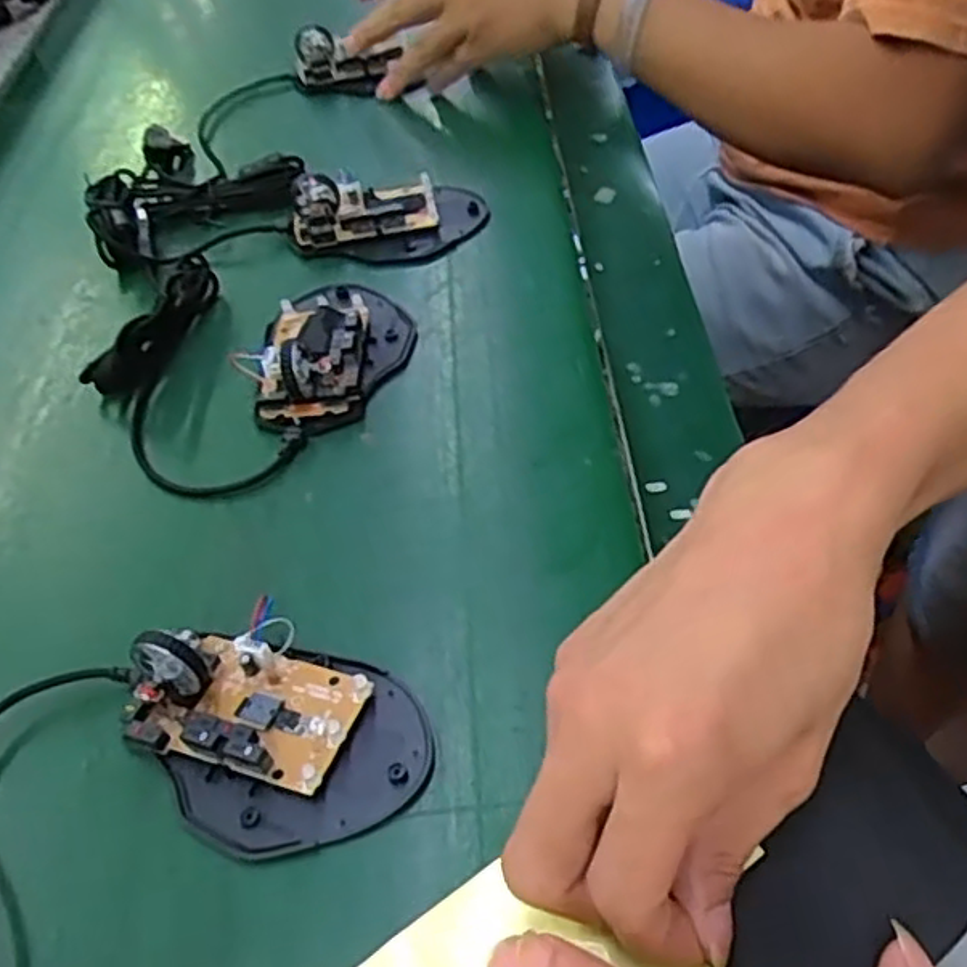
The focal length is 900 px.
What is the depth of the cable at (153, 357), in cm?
41.8
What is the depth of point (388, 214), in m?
0.48
